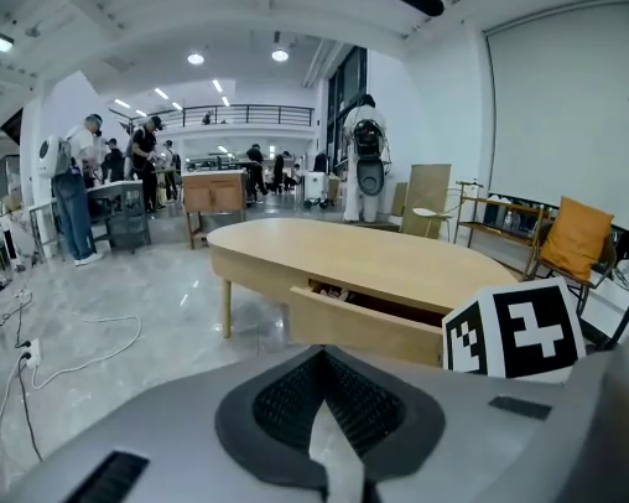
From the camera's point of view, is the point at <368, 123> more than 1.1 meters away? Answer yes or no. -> Yes
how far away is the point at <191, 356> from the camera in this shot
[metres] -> 0.60
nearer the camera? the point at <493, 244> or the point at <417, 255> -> point at <417, 255>
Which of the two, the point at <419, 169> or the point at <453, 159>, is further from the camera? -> point at <419, 169>
